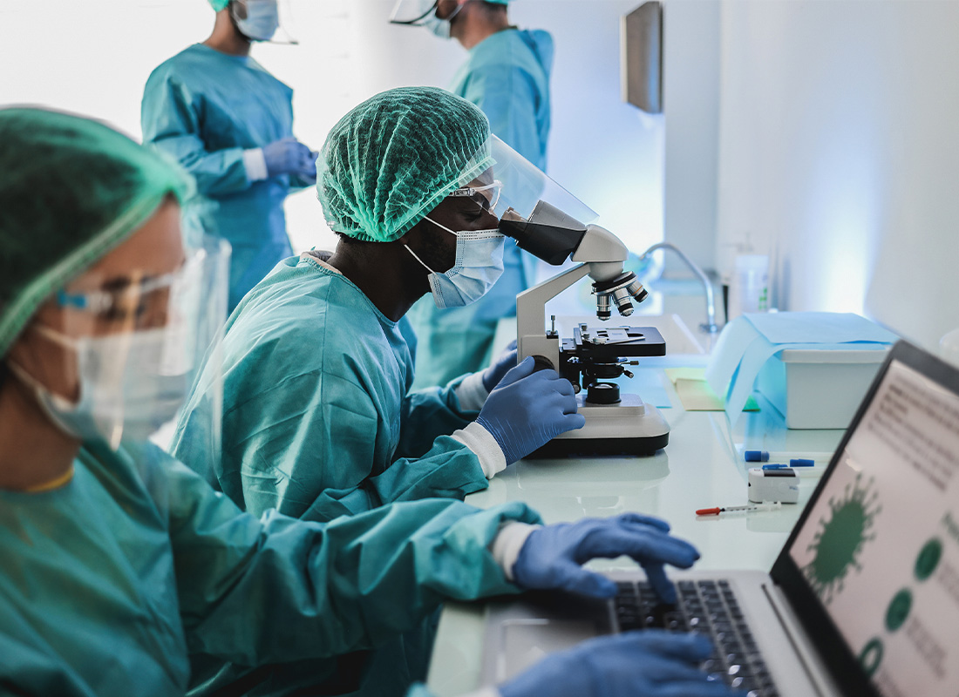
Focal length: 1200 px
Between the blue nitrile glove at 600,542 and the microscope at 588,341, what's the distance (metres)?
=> 0.54m.
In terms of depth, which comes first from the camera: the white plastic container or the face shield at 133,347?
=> The face shield.
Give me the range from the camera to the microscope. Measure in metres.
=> 1.76m.
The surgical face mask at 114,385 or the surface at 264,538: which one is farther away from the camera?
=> The surface at 264,538.
